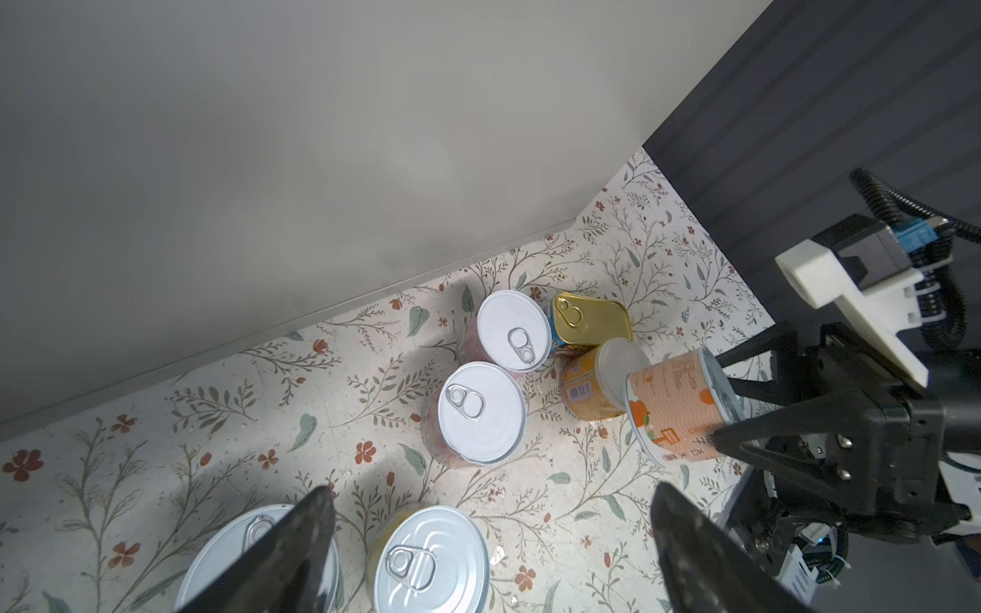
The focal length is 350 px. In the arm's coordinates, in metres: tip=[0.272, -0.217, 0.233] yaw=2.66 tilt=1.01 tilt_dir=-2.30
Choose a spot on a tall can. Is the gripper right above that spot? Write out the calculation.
Tall can: pixel (243, 531)
Where the gripper would land: (386, 506)
Error right in the picture ≈ -0.085 m
Error up in the picture ≈ -0.010 m
Picture right, in the arm's axes = (cos(yaw), sin(yaw)) = (cos(2.66), sin(2.66)) = (-0.886, 0.463)
Picture up, in the arm's axes = (-sin(yaw), cos(yaw)) = (-0.463, -0.886)
Move = error right × picture right + error up × picture up = -0.085 × (-0.886, 0.463) + (-0.010) × (-0.463, -0.886) = (0.080, -0.030) m
Goal = tip + move = (0.272, -0.217) + (0.080, -0.030) = (0.352, -0.247) m
Distance to move = √(0.080² + (-0.030)²) = 0.085 m
Lined up (within 0.02 m)? 0.085 ≥ 0.02, so no
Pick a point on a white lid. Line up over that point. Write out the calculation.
White lid: pixel (512, 322)
Where the gripper would land: (386, 506)
Error right in the picture ≈ 0.086 m
Error up in the picture ≈ 0.138 m
Picture right, in the arm's axes = (cos(yaw), sin(yaw)) = (cos(2.66), sin(2.66)) = (-0.886, 0.463)
Picture up, in the arm's axes = (-sin(yaw), cos(yaw)) = (-0.463, -0.886)
Move = error right × picture right + error up × picture up = 0.086 × (-0.886, 0.463) + 0.138 × (-0.463, -0.886) = (-0.140, -0.082) m
Goal = tip + move = (0.272, -0.217) + (-0.140, -0.082) = (0.132, -0.299) m
Distance to move = √((-0.140)² + (-0.082)²) = 0.162 m
Lined up before moving (within 0.02 m)? 0.162 ≥ 0.02, so no
